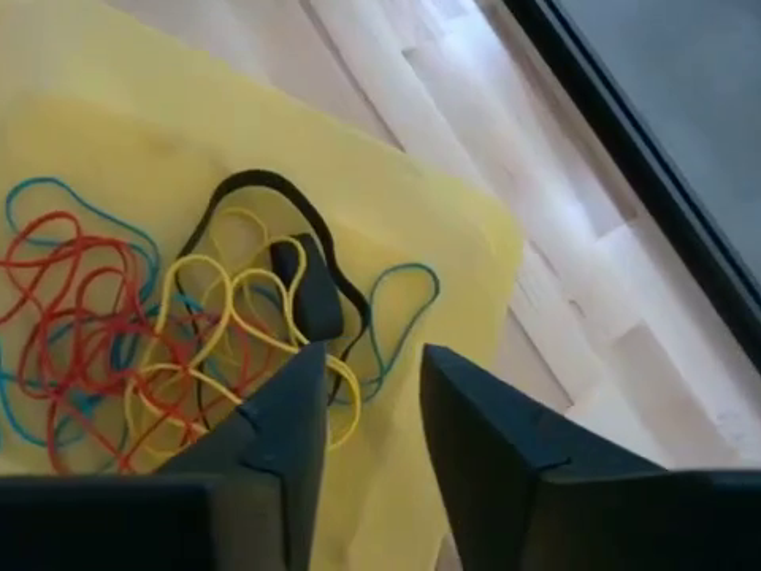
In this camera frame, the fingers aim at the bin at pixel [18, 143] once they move up.
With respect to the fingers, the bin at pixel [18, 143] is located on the left.
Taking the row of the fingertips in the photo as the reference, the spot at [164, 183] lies above it.
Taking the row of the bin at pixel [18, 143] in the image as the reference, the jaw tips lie below it.
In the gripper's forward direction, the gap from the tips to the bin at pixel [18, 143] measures 16 cm.
